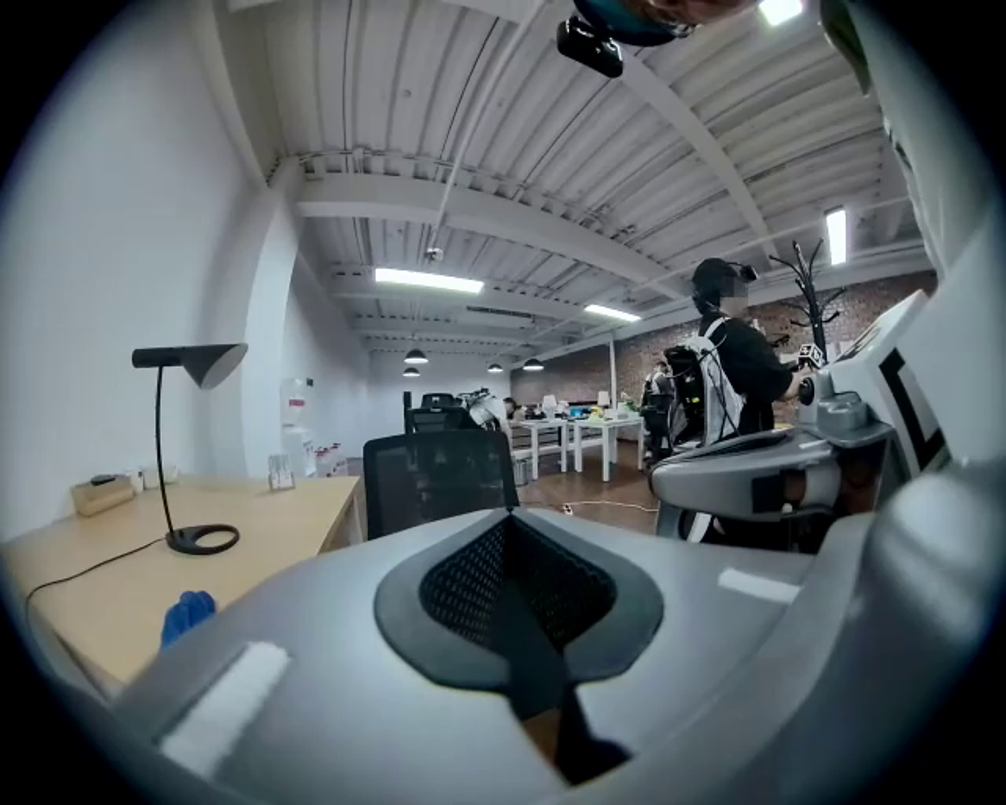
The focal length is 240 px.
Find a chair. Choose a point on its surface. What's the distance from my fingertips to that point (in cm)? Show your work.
Where the fingertips would meet: pixel (519, 506), depth ≈ 11.0 cm
Chair: pixel (439, 481), depth ≈ 72.9 cm
Ahead = object depth - fingertip depth = 72.9 - 11.0 = 61.9 cm
Right of the fingertips ≈ -21.6 cm
Down from the fingertips ≈ 22.2 cm
Total distance = sqrt(ahead^2 + right^2 + down^2) = sqrt(61.9^2 + (-21.6)^2 + 22.2^2) = 69.2 cm
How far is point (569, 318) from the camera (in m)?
4.64
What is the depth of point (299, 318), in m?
2.12
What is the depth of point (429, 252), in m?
1.96
